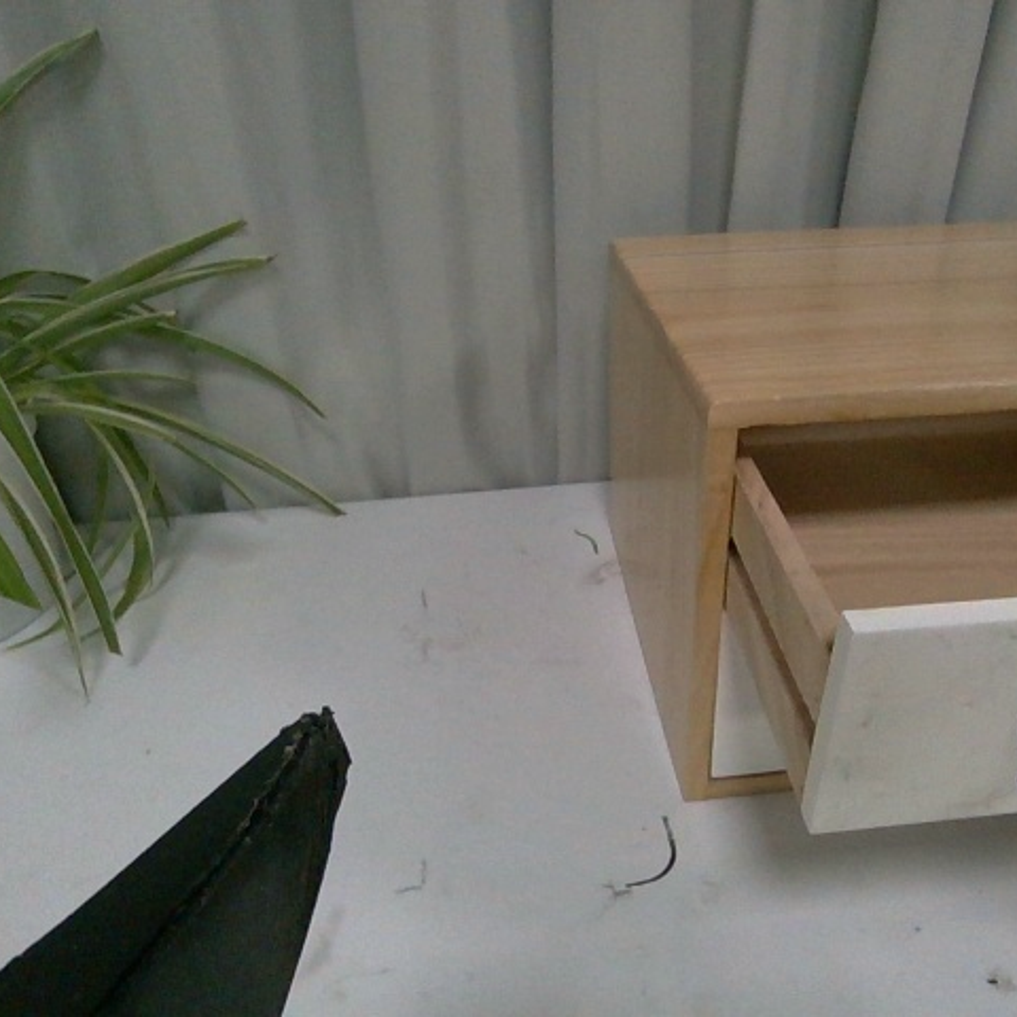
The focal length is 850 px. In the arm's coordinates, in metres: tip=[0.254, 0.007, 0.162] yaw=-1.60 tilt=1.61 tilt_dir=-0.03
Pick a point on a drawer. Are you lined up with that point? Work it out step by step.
Drawer: at (933, 571)
Spot straight below the gripper: below the picture
Error right in the picture: about 0.144 m
Error up in the picture: about 0.224 m
Picture right, in the arm's axes = (cos(yaw), sin(yaw)) = (cos(-1.60), sin(-1.60)) = (-0.029, -1.000)
Picture up, in the arm's axes = (-sin(yaw), cos(yaw)) = (1.000, -0.029)
Move = error right * picture right + error up * picture up = 0.144 * (-0.029, -1.000) + 0.224 * (1.000, -0.029) = (0.220, -0.150) m
Goal = tip + move = (0.254, 0.007) + (0.220, -0.150) = (0.474, -0.143) m
Distance to move = sqrt(0.220^2 + (-0.150)^2) = 0.266 m
Lined up (within 0.02 m)? 0.266 >= 0.02, so no
